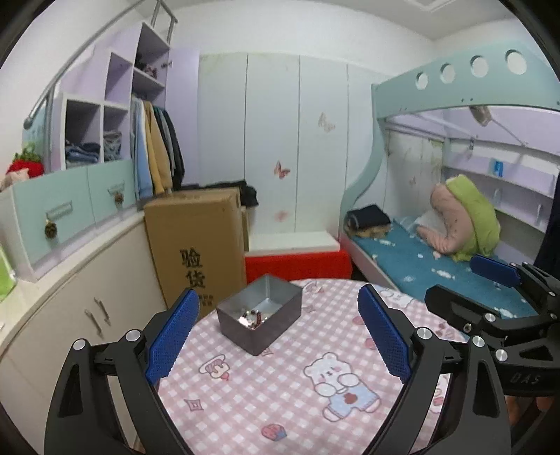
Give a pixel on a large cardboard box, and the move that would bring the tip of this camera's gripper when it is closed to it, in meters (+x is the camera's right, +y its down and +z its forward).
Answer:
[199, 241], offset (-0.353, 0.003, 0.820)

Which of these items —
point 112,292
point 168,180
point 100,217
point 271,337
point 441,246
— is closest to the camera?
point 271,337

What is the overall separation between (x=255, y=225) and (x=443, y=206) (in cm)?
149.4

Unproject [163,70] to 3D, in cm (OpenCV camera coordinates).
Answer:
(-84.1, -121.5, 110.5)

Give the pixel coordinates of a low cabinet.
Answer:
[70,298]

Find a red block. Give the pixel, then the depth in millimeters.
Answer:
[298, 265], 1451 millimeters

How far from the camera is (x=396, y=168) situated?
1637 millimetres

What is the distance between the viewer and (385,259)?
1.203 m

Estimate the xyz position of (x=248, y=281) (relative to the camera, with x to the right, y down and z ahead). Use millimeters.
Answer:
(-191, 327, 1445)

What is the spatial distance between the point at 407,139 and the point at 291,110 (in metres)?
1.062

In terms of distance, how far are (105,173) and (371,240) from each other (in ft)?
5.384

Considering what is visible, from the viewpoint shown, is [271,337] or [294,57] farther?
[294,57]

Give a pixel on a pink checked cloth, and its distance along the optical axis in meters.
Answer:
(280, 391), 0.257 meters

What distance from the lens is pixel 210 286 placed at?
3.426 ft

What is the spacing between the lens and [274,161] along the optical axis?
1557 millimetres

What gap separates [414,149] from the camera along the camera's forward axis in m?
1.581

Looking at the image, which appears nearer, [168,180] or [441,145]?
[168,180]

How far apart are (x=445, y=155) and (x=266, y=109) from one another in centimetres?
179.7

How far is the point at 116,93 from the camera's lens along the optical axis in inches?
29.48

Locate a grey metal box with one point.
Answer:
(260, 316)

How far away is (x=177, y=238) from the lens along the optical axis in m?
0.936

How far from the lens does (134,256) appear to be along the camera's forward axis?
2.678 ft
